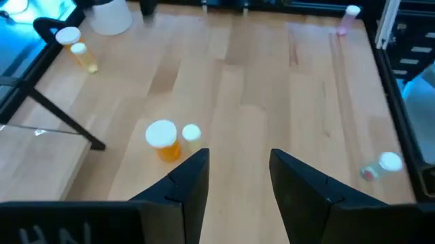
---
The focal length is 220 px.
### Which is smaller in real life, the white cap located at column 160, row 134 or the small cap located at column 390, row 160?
small cap

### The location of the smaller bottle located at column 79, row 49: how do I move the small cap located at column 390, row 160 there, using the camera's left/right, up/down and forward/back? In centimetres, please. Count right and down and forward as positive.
-50.6, -19.4, +12.0

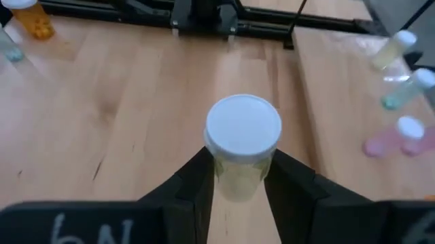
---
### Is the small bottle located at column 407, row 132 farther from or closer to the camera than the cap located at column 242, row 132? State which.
farther

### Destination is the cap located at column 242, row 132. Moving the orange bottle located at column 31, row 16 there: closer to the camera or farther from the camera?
closer

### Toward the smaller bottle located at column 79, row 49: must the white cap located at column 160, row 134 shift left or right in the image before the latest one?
left

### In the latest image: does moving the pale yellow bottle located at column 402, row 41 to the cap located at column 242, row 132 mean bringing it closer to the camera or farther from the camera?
closer

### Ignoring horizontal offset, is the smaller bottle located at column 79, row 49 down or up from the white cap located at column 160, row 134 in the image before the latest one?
up

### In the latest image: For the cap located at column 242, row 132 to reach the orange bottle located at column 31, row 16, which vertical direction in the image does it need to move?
up

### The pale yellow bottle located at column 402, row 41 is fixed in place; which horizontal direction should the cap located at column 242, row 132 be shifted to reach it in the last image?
right

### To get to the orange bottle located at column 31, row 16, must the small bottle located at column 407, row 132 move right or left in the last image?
left

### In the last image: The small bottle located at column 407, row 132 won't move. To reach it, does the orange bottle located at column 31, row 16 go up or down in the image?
down

